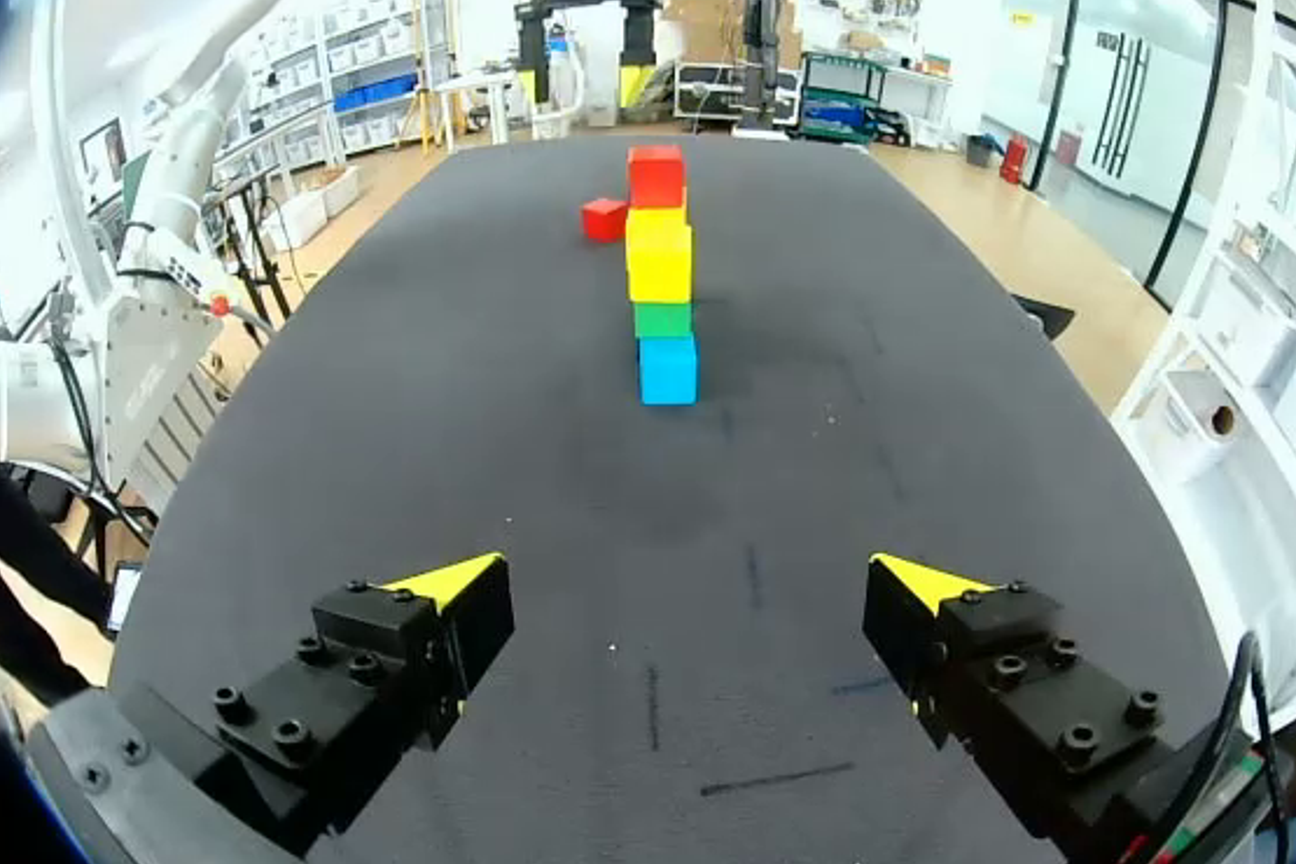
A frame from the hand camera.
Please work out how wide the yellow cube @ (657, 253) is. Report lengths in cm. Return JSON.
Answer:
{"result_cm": 3.2}
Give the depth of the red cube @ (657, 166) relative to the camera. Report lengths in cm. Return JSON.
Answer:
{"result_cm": 25.0}
